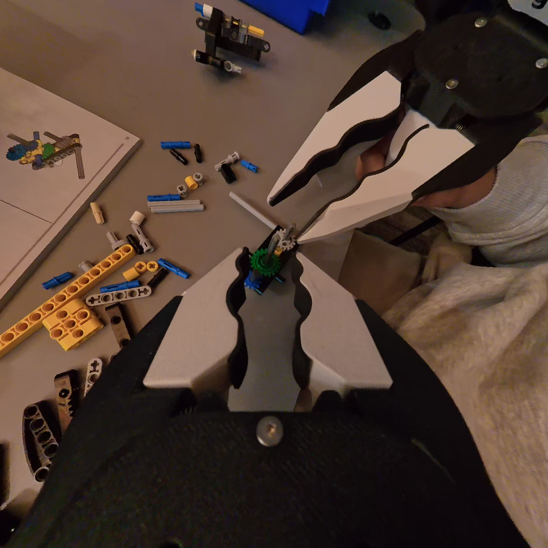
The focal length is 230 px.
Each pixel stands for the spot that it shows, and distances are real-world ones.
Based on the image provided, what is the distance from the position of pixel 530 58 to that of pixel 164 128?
0.245 meters

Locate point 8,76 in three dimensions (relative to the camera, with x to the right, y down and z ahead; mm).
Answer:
(-211, -156, 182)

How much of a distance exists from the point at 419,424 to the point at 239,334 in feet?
0.177

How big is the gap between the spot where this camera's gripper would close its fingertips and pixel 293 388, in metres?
0.101

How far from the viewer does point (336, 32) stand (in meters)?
0.291

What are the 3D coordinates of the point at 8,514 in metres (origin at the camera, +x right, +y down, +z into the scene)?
(-0.139, 0.126, 0.120)

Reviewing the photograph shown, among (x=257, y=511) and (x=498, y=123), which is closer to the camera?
(x=257, y=511)

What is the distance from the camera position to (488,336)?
0.450ft

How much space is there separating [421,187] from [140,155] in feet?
0.687

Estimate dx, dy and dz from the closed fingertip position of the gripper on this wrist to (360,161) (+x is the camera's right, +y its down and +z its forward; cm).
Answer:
(7.6, -8.5, 5.0)

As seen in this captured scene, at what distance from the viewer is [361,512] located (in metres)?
0.040

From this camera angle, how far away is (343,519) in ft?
0.128

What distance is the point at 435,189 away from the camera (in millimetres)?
122

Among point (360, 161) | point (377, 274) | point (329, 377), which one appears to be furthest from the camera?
point (377, 274)

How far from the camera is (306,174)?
14.0 centimetres

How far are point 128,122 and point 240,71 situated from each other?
0.119 meters

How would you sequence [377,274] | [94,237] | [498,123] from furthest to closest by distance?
[377,274], [94,237], [498,123]

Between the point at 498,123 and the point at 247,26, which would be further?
the point at 247,26

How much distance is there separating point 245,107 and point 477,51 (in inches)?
7.07

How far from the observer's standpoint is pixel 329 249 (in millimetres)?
206

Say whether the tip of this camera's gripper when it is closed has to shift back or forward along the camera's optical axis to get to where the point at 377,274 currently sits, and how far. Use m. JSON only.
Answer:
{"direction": "forward", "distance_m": 0.092}

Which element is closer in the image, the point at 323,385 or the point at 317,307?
the point at 323,385

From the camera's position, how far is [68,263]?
0.160 m

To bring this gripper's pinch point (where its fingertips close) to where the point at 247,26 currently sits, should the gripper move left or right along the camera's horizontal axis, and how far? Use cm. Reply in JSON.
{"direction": "left", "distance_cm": 2.5}

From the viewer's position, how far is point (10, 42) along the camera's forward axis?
194mm

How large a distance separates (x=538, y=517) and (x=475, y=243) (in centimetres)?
20.8

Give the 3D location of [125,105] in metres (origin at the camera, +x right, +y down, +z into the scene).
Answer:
(-0.130, -0.148, 0.201)
